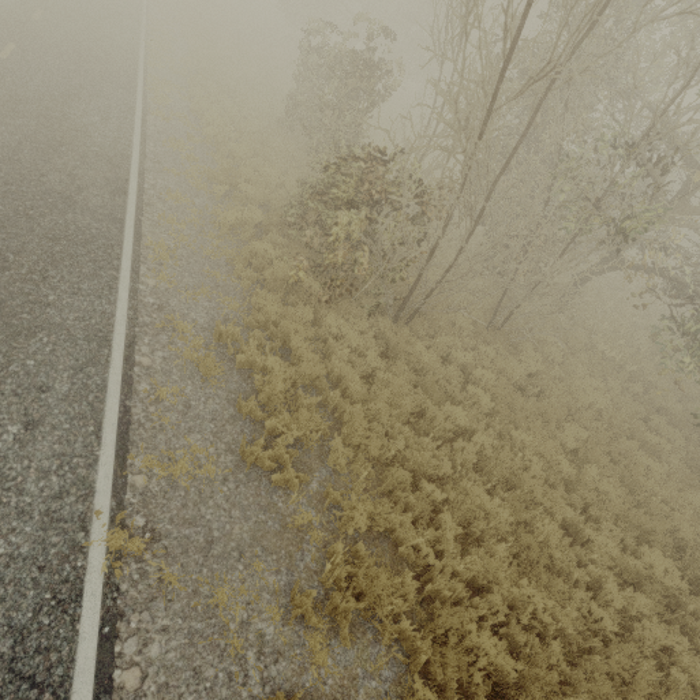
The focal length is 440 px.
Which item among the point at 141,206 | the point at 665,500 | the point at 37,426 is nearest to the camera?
the point at 37,426

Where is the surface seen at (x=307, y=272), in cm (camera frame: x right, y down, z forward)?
(-103, -188, 1024)

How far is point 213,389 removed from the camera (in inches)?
273

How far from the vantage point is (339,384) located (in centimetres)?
851

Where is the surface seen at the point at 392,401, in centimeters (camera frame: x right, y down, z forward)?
(73, 91, 804)

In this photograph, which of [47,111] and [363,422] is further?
[47,111]

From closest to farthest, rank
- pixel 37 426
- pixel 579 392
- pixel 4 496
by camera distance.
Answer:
pixel 4 496, pixel 37 426, pixel 579 392

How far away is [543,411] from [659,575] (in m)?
3.47

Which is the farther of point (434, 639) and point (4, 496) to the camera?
point (434, 639)

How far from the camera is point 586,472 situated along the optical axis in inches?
357

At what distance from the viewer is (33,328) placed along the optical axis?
236 inches

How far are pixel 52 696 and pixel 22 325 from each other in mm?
4493

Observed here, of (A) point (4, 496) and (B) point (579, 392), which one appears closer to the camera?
(A) point (4, 496)

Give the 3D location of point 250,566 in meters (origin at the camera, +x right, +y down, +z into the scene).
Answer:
(-1.23, 2.61, 5.41)

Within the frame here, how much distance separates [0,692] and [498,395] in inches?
346

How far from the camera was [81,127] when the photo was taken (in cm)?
1041

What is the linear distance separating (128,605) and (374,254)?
7.65m

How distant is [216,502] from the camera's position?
5746 millimetres

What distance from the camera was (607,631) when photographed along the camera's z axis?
22.9 ft

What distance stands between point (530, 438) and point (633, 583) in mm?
2832

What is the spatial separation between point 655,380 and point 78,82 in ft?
64.7

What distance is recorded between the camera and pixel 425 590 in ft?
20.1

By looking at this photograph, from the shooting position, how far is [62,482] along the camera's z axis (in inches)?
193
